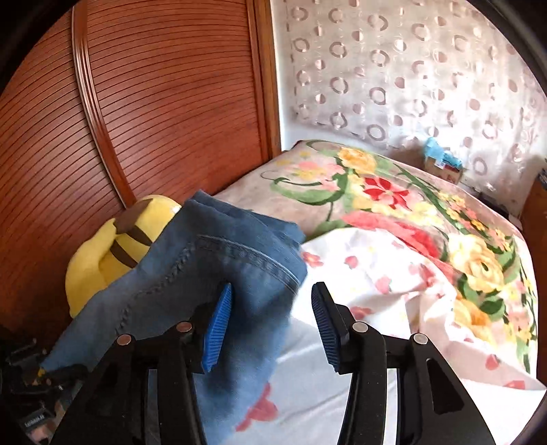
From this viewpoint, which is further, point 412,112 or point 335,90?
point 335,90

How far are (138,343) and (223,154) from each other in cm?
80.8

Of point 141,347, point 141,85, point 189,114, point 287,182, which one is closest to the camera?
point 141,347

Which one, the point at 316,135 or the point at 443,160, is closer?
the point at 443,160

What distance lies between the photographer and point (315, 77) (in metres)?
1.280

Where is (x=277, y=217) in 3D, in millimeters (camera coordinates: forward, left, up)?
(638, -28, 67)

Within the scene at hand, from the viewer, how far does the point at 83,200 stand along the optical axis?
409 mm

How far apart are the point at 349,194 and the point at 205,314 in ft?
2.391

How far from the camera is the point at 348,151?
3.142ft

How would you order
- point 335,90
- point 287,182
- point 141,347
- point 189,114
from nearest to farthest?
point 141,347
point 189,114
point 287,182
point 335,90

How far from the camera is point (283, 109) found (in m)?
1.640

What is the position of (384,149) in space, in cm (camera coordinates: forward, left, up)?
(135.7, -87.7, 68.1)

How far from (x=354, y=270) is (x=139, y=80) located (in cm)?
73.1

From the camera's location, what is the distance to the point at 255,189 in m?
0.745

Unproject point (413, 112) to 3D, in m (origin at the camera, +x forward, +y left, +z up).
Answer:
(1.045, -0.990, 0.865)

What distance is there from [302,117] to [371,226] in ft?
4.583

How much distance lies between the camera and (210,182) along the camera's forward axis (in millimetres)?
786

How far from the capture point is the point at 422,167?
1243 mm

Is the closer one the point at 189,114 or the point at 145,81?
the point at 145,81

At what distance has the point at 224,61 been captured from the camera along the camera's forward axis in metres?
0.572

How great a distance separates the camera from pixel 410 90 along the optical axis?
0.948m

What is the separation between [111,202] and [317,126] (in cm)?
160.4

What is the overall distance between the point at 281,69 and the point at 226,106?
1150 mm
